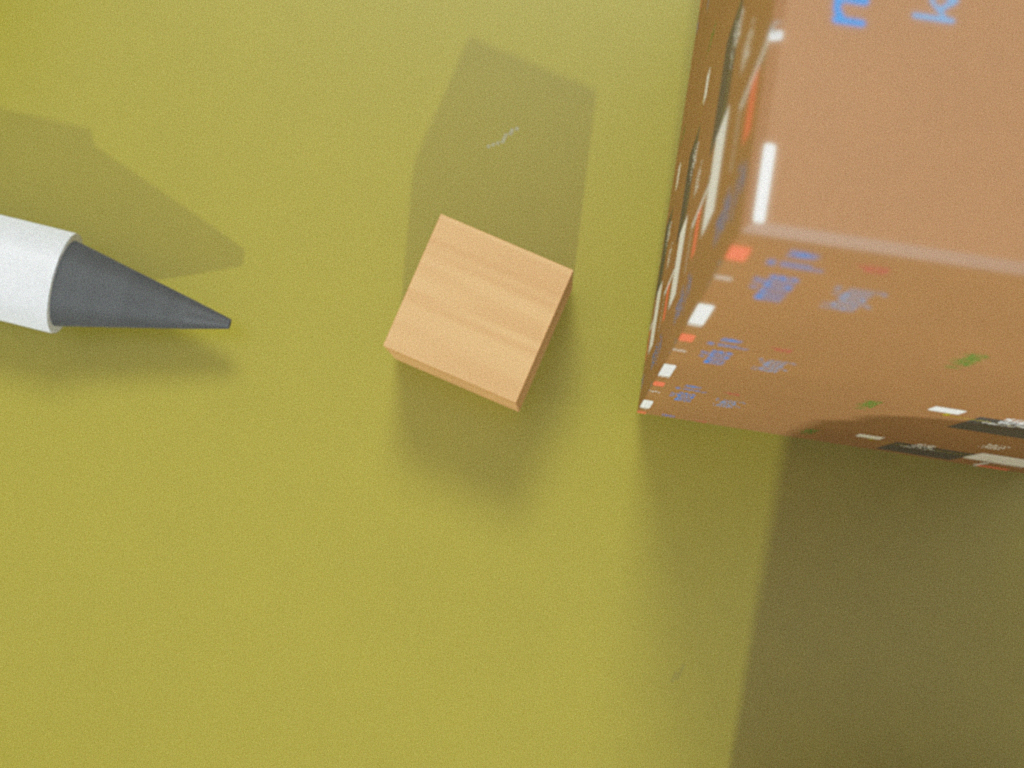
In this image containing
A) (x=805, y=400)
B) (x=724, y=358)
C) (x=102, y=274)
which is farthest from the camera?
(x=102, y=274)

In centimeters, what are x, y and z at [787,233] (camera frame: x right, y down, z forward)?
(2.0, -1.1, 14.0)

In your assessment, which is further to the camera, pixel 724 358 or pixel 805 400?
pixel 805 400

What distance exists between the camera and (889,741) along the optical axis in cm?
33.2

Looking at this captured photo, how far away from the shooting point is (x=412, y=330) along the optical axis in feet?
1.038

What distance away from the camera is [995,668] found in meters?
0.333

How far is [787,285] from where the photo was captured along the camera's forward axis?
0.162 metres

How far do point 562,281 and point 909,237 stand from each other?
0.178m

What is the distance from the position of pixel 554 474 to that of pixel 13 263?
0.322ft

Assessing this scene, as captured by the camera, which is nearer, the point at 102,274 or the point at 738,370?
the point at 738,370

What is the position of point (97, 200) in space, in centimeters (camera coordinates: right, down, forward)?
(-7.3, -3.2, 34.3)

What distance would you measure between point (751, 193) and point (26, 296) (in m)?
0.210

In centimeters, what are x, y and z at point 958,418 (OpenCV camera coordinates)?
(5.8, 0.5, 25.5)

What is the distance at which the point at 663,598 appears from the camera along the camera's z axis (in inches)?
13.19

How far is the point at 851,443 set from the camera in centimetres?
32.9

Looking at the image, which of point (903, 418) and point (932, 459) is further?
point (932, 459)

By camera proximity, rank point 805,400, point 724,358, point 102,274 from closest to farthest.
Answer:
point 724,358, point 805,400, point 102,274

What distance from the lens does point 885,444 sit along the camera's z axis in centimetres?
31.9

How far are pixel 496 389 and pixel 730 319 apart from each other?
0.417ft

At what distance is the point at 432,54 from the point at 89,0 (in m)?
0.062

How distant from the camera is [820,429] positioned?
0.310m

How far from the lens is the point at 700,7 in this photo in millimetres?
338
